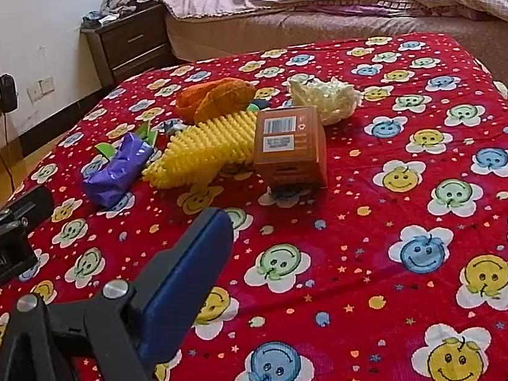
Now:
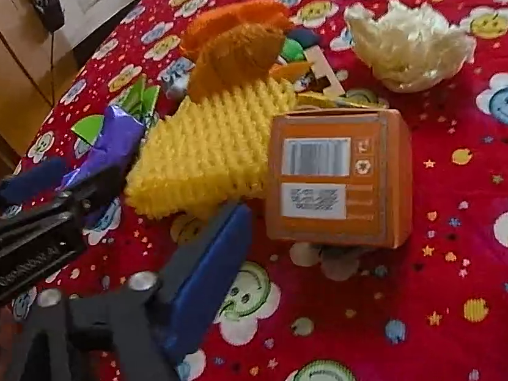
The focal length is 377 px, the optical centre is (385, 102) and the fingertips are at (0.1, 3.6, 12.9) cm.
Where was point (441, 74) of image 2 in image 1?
[342, 112]
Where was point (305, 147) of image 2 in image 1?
[274, 122]
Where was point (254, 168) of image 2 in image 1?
[244, 142]
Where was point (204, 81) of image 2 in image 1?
[208, 111]
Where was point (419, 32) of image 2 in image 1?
[329, 89]
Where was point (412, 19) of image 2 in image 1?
[326, 85]
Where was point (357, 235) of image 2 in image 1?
[299, 156]
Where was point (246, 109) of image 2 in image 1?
[236, 122]
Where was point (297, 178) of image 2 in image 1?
[270, 134]
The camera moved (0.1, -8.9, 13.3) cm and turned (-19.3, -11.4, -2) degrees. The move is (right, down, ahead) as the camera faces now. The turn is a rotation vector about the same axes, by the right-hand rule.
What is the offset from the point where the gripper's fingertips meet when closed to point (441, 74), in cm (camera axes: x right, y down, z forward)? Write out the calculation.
Match in image 1: (342, 112)
Lens distortion: small
Corrected for the turn = (342, 112) rotated by (19.3, 11.4, 2) degrees = (420, -19)
Shift in y = -19 − 74 = -93 px
Pixels from centre = -19 − 102 = -121 px
Depth = (focal length × move down − pixels from centre × move ahead) ÷ shift = (377 × (-8.9) − (-121) × 13.3) ÷ (-93) = (-3355.3 − (-1609.3)) ÷ (-93) = -1746 ÷ (-93) = 18.8 cm
Right of the camera = (x − centre x) × depth ÷ focal length = (441 − 385) × 18.8 ÷ 377 = 2.8 cm
Down from the camera = (y − centre y) × depth ÷ focal length = (74 − 102) × 18.8 ÷ 377 = -1.4 cm
From the fingertips = (right, down, depth) − fingertips = (2.8, -1.4, 18.8) − (0.1, 3.6, 12.9) = (2.7, -5.0, 5.9) cm
Is that point where the fingertips would close? no
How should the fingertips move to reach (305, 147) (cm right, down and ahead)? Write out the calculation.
Match in image 1: (274, 122)
Lens distortion: small
Corrected for the turn = (274, 122) rotated by (19.3, 11.4, 2) degrees = (351, -9)
Shift in y = -9 − 147 = -156 px
Pixels from centre = -9 − 102 = -111 px
Depth = (focal length × move down − pixels from centre × move ahead) ÷ shift = (377 × (-8.9) − (-111) × 13.3) ÷ (-156) = (-3355.3 − (-1476.3)) ÷ (-156) = -1879 ÷ (-156) = 12.0 cm
Right of the camera = (x − centre x) × depth ÷ focal length = (305 − 385) × 12.0 ÷ 377 = -2.5 cm
Down from the camera = (y − centre y) × depth ÷ focal length = (147 − 102) × 12.0 ÷ 377 = 1.4 cm
From the fingertips = (right, down, depth) − fingertips = (-2.5, 1.4, 12.0) − (0.1, 3.6, 12.9) = (-2.6, -2.2, -0.9) cm
Is that point where the fingertips would close? no
